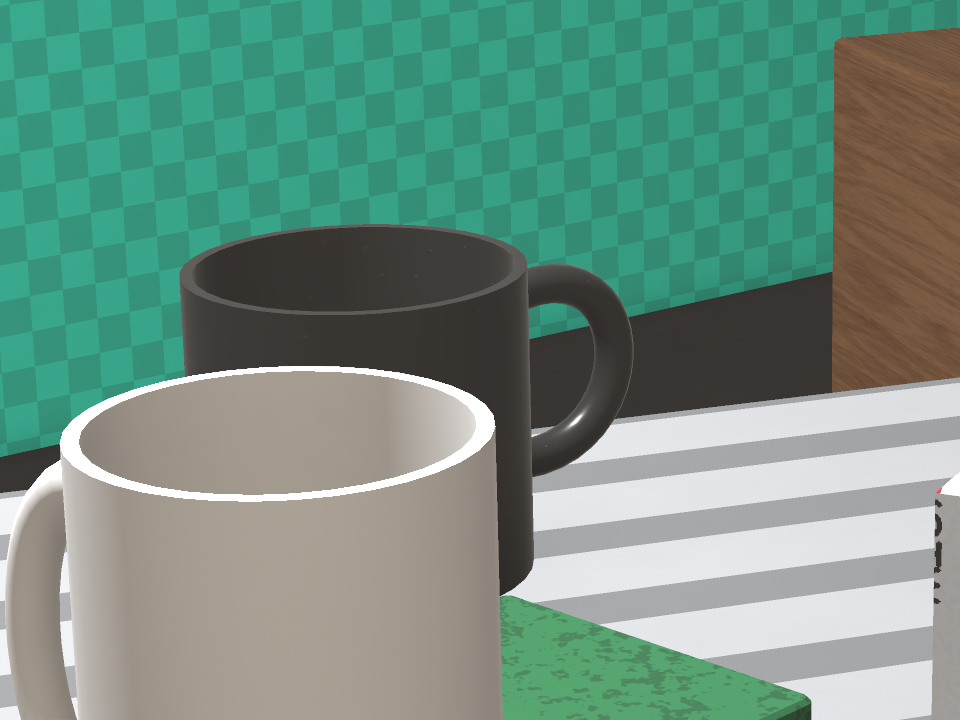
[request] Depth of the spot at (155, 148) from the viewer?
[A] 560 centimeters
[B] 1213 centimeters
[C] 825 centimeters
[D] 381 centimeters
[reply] D
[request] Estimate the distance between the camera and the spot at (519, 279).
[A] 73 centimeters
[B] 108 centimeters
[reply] A
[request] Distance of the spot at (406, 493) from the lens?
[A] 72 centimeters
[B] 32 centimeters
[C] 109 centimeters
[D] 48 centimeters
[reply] D
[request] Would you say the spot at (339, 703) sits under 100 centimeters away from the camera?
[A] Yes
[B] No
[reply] A
